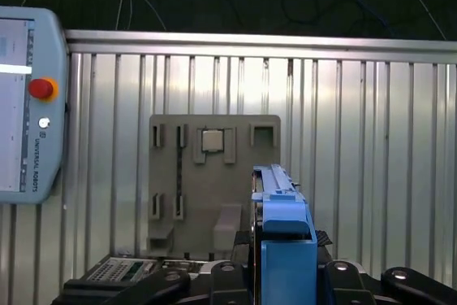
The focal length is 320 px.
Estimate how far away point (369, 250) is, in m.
0.524
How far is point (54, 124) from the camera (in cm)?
48.3
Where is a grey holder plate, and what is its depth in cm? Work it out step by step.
Location: (206, 195)
Edges: (213, 115), (213, 253)
Apparent size = 253 - 115 = 138 px
Real size ≈ 21.8 cm
Distance from the camera = focal length × real size / apparent size = 320 × 21.8 / 138 = 50.6 cm
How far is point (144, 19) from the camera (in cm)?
135.0
